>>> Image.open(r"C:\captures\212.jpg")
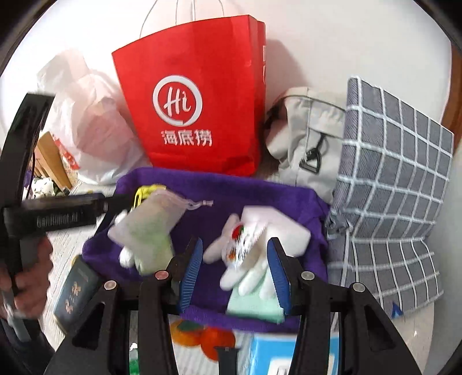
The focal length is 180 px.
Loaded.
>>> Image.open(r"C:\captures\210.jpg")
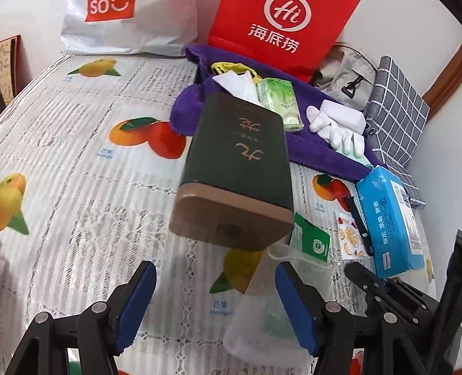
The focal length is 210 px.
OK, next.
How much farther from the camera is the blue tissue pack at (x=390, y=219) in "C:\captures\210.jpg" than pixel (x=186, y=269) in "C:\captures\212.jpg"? 14.8 cm.
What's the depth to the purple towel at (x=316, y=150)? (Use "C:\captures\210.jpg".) ~24.7 cm.
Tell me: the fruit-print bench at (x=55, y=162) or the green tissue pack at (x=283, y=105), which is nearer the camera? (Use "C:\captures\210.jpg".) The fruit-print bench.
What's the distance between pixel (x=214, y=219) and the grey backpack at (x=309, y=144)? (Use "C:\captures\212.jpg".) ~18.4 cm.
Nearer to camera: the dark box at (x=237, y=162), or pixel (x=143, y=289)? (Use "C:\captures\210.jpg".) Pixel (x=143, y=289).
